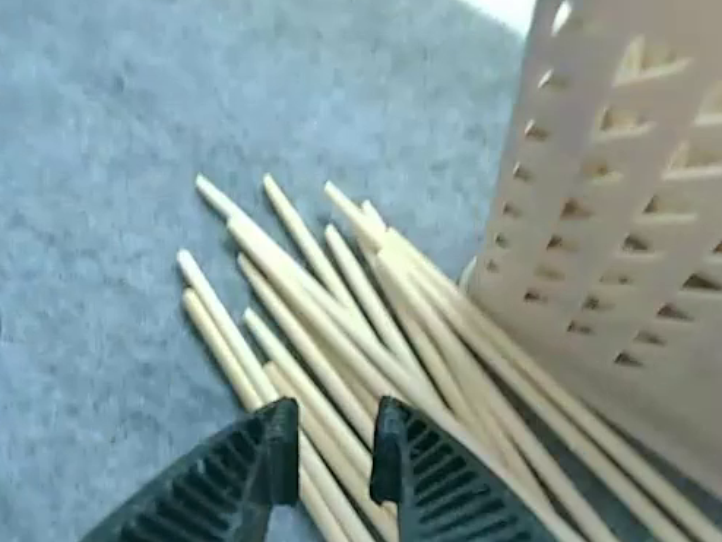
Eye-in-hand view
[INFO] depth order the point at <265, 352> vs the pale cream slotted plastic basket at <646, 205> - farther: the point at <265, 352>
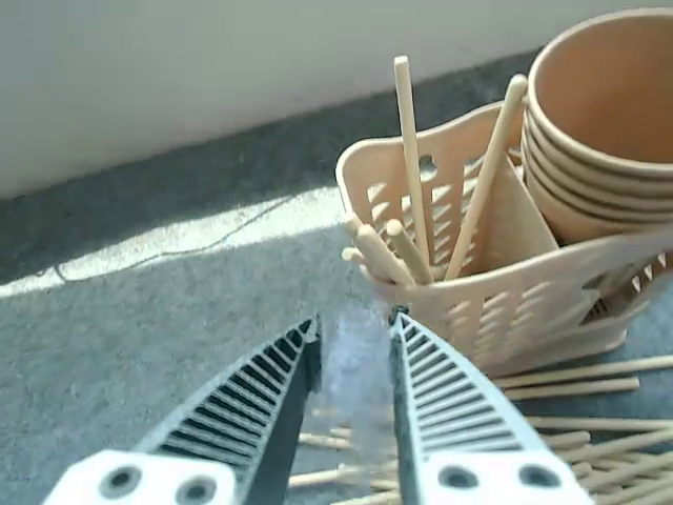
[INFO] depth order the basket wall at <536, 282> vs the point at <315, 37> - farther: the point at <315, 37>
